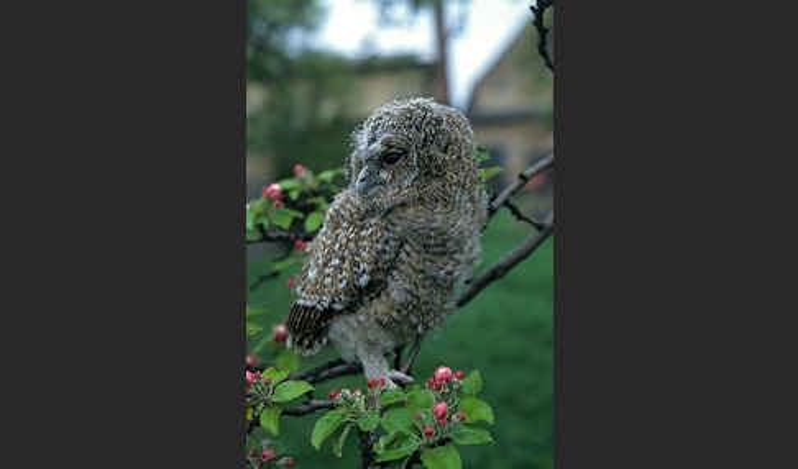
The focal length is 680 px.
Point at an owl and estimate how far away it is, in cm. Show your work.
Pixel: (394, 236)
Edges: (345, 358), (444, 105)
Size in pixels = sqrt((444 - 345)**2 + (358 - 105)**2) = 272 px
Actual size ~ 24.0 cm
Depth = focal length * actual size / size in pixels = 680 * 24.0 / 272 = 60.0 cm
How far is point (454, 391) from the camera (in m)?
0.557
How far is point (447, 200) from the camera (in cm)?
59.5
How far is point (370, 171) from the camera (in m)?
0.572
